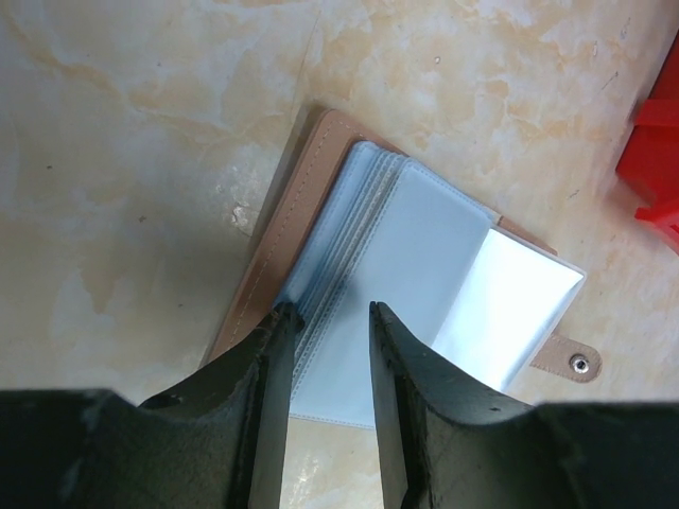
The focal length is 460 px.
(1) At what distance from the camera does point (16, 238) appear in m?
Solution: approximately 0.107 metres
(2) Is point (308, 161) or point (97, 246) the nearer one?
Solution: point (97, 246)
(3) If you stretched a string from point (283, 373) straight to point (323, 335), how long would it be in m?
Solution: approximately 0.038 metres
(4) From the camera's viewpoint, is point (283, 373) closer in than point (587, 416)? Yes or no?
Solution: no
(5) What distance separates point (277, 109) from the camera in m?
Solution: approximately 0.136 metres
(6) How far into the scene is point (323, 335), counting from the camera in m?
Solution: approximately 0.153 metres
(7) Taking depth into account, what's the distance between point (277, 109) and point (16, 238) in m?
Solution: approximately 0.076 metres
(8) Distance from point (587, 416) to point (308, 161) in m?
Solution: approximately 0.123 metres
